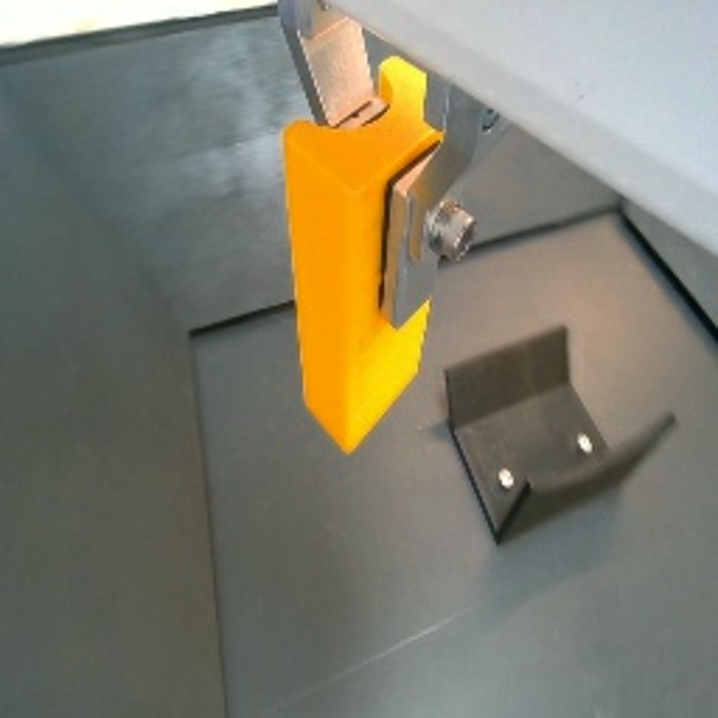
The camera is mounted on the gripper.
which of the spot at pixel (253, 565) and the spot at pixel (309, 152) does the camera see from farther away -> spot at pixel (253, 565)
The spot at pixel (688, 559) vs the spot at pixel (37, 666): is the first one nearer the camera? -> Nope.
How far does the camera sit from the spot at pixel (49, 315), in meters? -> 0.301
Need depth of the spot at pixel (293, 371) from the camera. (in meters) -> 0.404
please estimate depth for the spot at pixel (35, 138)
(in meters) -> 0.368
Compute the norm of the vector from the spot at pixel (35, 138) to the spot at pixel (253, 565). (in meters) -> 0.324
